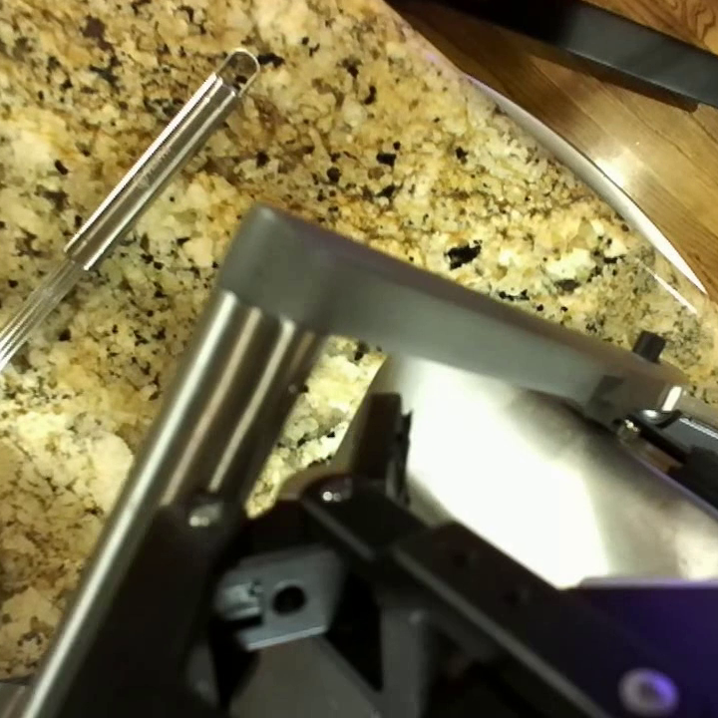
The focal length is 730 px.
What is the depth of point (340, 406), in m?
0.418
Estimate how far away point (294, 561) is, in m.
0.112
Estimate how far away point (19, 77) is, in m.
0.360
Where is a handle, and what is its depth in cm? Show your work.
Location: (204, 113)
Edge pixels: (75, 263), (254, 54)
Apparent size = √((254 − 75)² + (263 − 54)²) = 275 px
Real size ≈ 13.9 cm
Depth = focal length × real size / apparent size = 730 × 13.9 / 275 = 36.9 cm
